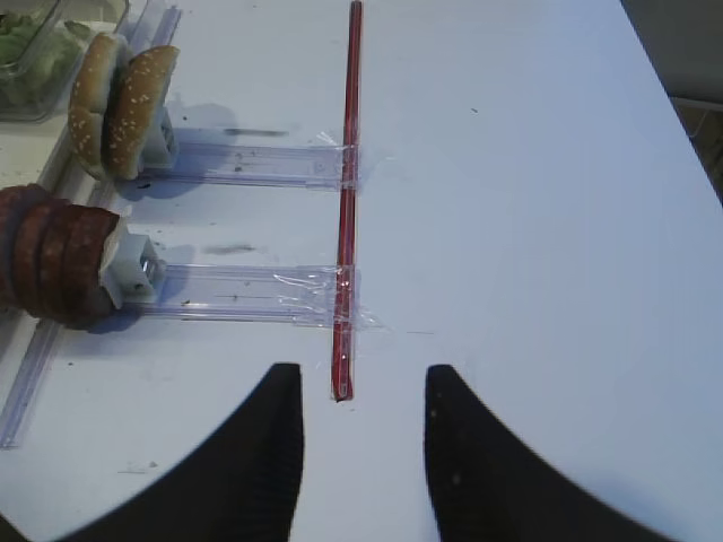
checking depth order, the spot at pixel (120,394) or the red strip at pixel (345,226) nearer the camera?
The spot at pixel (120,394)
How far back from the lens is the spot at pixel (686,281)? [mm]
355 mm
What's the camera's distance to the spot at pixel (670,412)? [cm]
30.2 cm
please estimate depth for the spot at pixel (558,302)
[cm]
34.1 cm
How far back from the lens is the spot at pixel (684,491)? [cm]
27.8 cm
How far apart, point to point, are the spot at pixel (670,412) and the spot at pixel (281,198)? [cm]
26.9 cm
